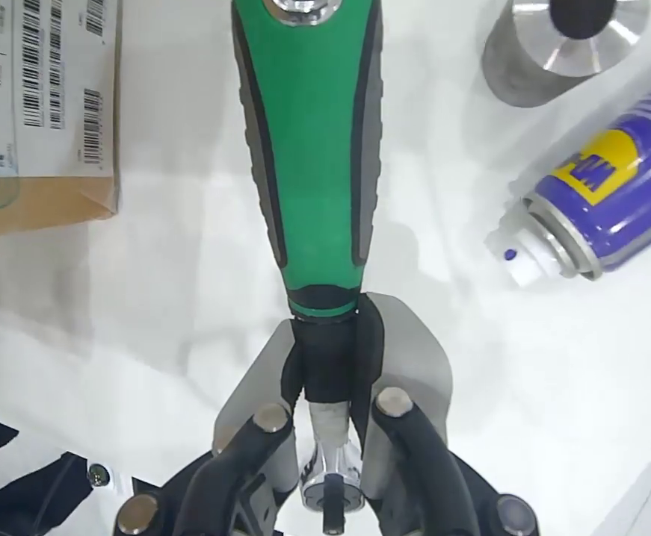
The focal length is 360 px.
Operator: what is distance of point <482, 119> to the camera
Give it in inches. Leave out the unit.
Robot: 6.2
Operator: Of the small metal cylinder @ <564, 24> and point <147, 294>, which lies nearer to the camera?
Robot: small metal cylinder @ <564, 24>
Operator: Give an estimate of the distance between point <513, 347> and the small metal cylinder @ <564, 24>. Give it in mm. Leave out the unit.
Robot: 140
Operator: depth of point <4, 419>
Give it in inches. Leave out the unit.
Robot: 11.7
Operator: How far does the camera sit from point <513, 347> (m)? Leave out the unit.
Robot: 0.179
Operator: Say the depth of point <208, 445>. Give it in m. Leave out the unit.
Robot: 0.250
